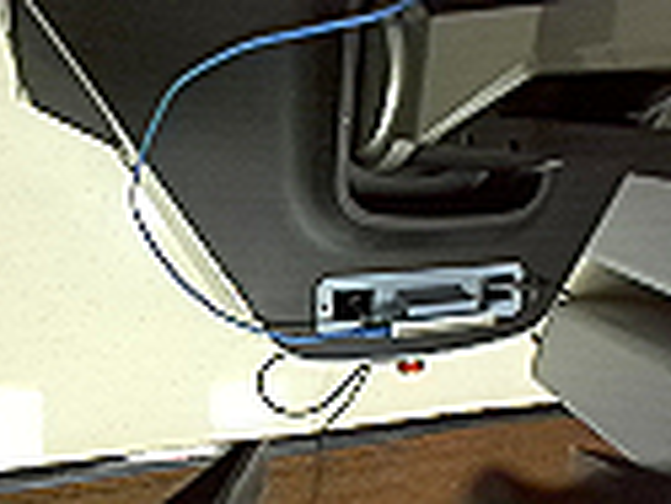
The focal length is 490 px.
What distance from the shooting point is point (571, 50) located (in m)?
0.222

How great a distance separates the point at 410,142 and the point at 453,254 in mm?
170

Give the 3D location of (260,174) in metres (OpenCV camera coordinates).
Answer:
(-0.059, -0.061, 0.381)

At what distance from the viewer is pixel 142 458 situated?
0.823 m

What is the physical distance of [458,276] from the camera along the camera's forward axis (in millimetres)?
474

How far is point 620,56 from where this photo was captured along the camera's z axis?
20.3cm

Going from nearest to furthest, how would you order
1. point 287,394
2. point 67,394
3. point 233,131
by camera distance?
1. point 233,131
2. point 67,394
3. point 287,394

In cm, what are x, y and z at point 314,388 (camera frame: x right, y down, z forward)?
(-3.9, 25.0, 88.7)

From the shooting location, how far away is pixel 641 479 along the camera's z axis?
0.353 ft

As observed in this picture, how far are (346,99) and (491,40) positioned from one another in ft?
0.408

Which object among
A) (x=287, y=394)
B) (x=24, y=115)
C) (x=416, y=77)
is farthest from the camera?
(x=287, y=394)

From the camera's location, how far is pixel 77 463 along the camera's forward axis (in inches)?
31.14

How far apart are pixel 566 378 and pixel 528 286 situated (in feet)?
2.023

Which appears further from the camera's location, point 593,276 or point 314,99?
point 593,276

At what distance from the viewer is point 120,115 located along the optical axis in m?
0.341

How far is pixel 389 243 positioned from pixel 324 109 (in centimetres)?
13.0

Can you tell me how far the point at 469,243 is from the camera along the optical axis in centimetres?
47.1

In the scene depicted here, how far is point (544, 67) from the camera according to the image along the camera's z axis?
237 mm

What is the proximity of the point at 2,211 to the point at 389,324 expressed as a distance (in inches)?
21.26

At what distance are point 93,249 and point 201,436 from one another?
1.248 ft

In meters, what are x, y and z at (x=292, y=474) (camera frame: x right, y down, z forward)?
(-0.085, 0.439, 0.957)

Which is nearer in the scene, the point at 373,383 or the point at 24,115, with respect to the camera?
the point at 24,115

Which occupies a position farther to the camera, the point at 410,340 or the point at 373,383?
the point at 373,383
